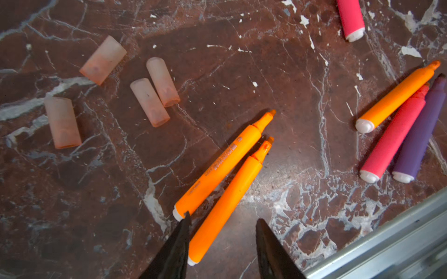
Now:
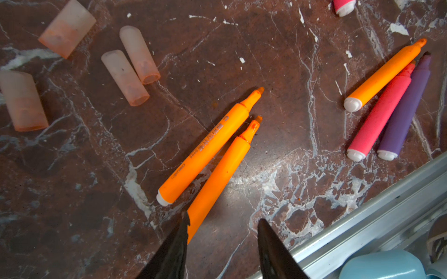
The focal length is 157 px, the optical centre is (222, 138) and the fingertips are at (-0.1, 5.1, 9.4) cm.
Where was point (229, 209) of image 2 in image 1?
[241, 227]
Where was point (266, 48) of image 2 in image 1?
[278, 73]
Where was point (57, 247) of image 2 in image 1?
[81, 256]
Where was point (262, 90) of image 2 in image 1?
[274, 112]
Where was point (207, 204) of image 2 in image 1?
[220, 220]
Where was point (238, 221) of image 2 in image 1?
[249, 239]
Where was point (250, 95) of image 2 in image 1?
[262, 117]
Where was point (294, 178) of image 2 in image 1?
[305, 198]
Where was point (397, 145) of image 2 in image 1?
[414, 167]
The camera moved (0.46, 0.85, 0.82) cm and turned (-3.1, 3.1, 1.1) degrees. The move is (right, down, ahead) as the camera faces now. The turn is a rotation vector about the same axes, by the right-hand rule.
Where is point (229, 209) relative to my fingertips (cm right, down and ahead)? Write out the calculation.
Match in image 1: (241, 227)
Lens distortion: small
Corrected for the turn = (241, 227) rotated by (3.1, -3.1, -1.1) degrees = (234, 215)
Disparity in y = 215 - 209 = 6 px, too small to triangulate
Depth by eye ≈ 14.5 cm
Right of the camera ≈ 0.6 cm
Down from the camera ≈ 6.1 cm
Offset = (right, down, depth) - fingertips = (0.6, 6.1, 14.5) - (-0.1, 5.1, 9.4) = (0.7, 1.0, 5.1) cm
Would closing now pinch that exact spot? no
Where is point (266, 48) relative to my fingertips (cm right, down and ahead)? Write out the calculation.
Match in image 1: (278, 73)
Lens distortion: small, but non-square pixels can throw off triangulation
Depth by eye ≈ 14.8 cm
Right of the camera ≈ 4.1 cm
Down from the camera ≈ -7.9 cm
Offset = (right, down, depth) - fingertips = (4.1, -7.9, 14.8) - (-0.1, 5.1, 9.4) = (4.2, -13.0, 5.4) cm
Would closing now pinch that exact spot? no
